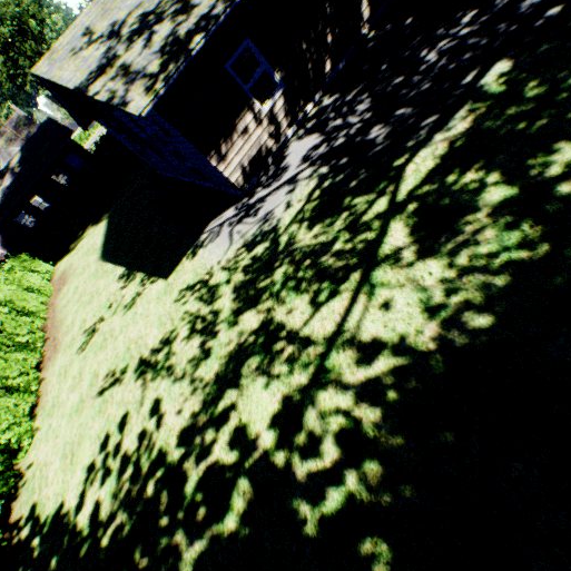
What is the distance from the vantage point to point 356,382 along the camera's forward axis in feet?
16.7

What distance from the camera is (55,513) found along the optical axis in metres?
8.40

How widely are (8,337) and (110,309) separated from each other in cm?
525

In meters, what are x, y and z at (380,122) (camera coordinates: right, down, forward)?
(2.18, -3.73, 7.88)

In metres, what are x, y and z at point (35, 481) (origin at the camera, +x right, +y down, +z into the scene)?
(-6.52, 5.08, 9.80)

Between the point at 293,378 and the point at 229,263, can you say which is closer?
the point at 293,378

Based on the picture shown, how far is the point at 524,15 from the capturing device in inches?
258

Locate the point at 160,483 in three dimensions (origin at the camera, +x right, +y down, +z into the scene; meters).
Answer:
(-2.22, 3.52, 6.67)

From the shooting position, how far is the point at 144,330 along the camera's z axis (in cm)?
1022

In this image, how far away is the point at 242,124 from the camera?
954cm

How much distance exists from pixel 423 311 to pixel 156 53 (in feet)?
25.8

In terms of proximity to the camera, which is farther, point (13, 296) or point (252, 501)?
point (13, 296)

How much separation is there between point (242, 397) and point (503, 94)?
7.00 meters

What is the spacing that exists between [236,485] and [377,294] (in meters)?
3.60

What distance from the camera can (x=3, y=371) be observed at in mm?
12437

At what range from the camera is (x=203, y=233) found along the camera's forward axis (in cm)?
1102

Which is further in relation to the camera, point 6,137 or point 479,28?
point 6,137

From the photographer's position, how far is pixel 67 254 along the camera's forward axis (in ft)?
74.1

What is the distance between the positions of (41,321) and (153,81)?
1356cm

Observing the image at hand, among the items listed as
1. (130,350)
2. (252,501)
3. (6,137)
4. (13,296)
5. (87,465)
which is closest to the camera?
(252,501)

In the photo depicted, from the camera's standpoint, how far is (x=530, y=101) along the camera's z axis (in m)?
5.48

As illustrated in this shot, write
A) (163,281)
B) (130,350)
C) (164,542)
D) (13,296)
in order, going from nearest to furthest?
(164,542), (130,350), (163,281), (13,296)

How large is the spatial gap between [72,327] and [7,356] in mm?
2174
